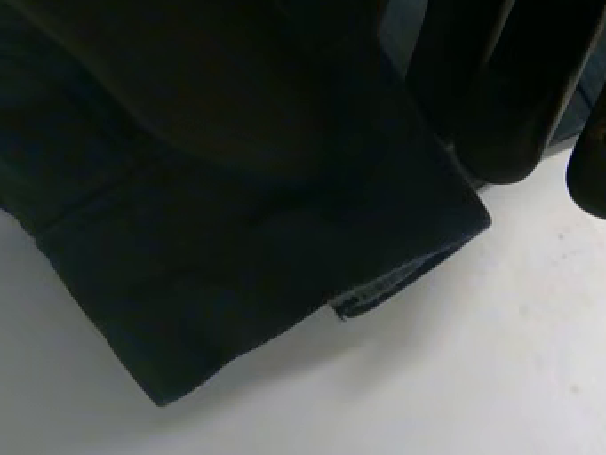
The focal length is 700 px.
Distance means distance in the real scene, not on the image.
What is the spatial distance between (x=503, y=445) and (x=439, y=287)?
1.83 inches

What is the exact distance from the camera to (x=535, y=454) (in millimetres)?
192

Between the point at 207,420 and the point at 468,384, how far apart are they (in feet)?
0.239

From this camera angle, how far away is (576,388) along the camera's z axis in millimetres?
208

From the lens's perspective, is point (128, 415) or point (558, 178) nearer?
point (128, 415)

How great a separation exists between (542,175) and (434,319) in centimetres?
8.4

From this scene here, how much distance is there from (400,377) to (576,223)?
0.101 meters

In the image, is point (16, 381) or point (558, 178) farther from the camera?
point (558, 178)

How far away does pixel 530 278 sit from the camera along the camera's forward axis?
0.713ft

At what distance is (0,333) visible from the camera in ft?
0.499

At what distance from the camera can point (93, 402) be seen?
15.4cm

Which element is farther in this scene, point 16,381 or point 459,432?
point 459,432

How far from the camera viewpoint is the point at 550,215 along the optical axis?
235 mm

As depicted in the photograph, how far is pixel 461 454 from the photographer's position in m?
0.182

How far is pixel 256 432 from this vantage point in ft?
0.536

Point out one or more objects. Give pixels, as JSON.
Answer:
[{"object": "shorts", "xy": [247, 260]}]

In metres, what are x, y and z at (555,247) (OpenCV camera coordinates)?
(0.086, 0.007, 0.230)

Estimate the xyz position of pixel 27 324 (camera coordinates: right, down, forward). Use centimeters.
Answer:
(-5.6, 2.0, 15.4)
